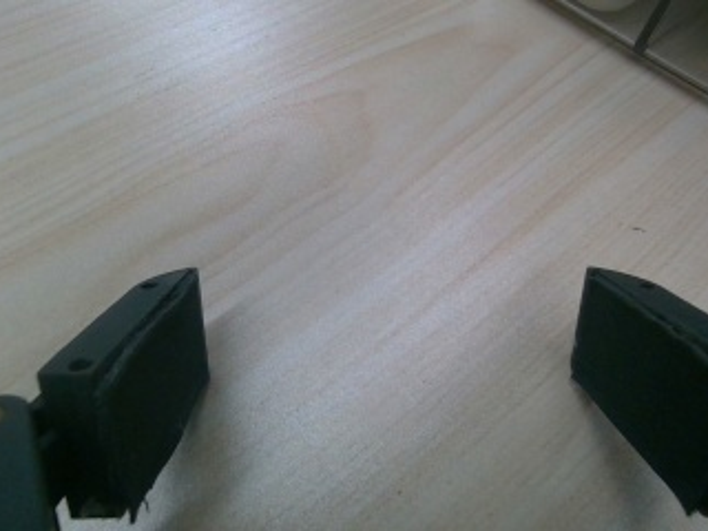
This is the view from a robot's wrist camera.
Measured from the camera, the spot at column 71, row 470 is 0.06 m away.
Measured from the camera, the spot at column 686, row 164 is 0.13 m away.
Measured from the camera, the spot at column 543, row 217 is 0.12 m away.
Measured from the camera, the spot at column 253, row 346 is 0.11 m away.
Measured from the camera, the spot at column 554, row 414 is 0.10 m away.
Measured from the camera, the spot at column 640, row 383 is 0.07 m away.
